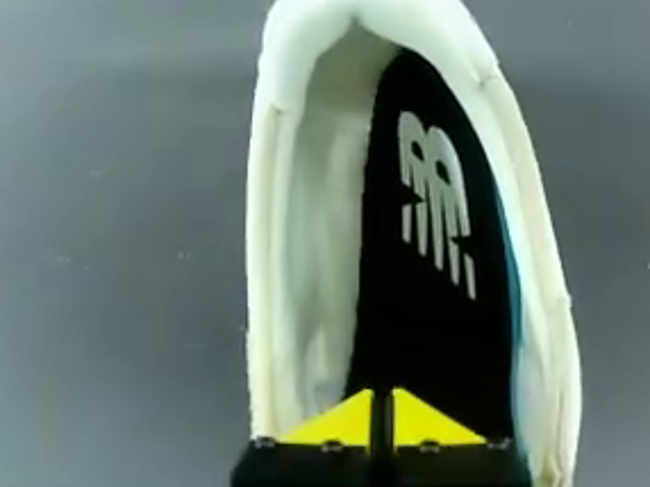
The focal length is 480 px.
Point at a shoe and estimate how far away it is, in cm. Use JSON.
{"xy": [414, 142], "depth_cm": 14.7}
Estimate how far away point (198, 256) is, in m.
0.208
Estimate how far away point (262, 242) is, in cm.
12.2
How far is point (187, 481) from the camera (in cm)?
20.4
